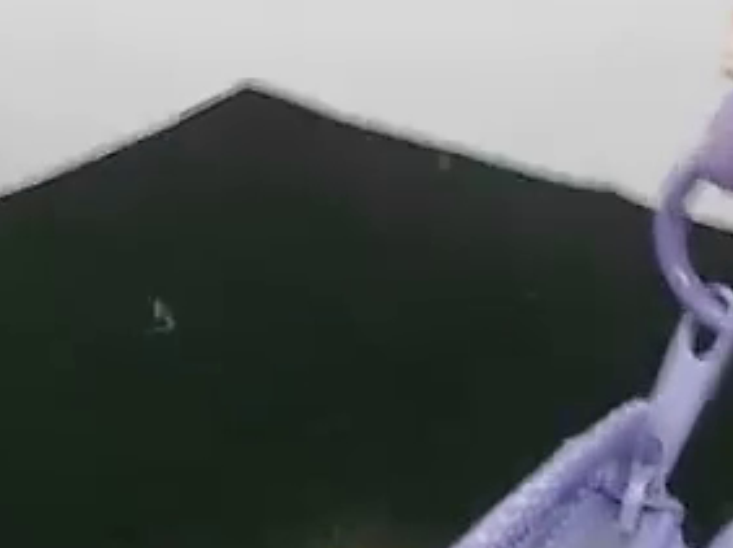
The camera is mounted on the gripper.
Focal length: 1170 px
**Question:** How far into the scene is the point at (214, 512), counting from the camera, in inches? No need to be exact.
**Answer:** It's 16 inches away.

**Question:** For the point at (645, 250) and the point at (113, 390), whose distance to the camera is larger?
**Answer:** The point at (645, 250), it's more distant.

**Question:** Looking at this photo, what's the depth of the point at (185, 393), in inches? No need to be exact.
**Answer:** It's roughly 19 inches from the lens.

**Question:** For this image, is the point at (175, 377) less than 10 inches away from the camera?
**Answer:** nope

